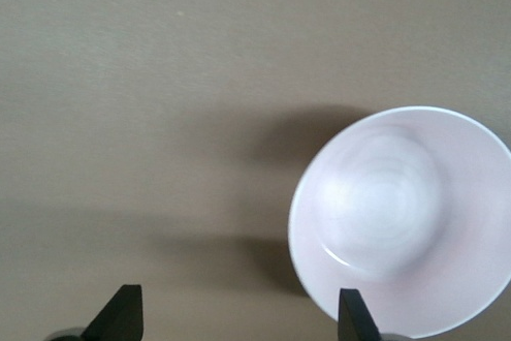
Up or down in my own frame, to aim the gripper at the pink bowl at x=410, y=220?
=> Shift up.
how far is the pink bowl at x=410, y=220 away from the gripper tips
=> About 12.1 cm from the pink bowl at x=410, y=220.
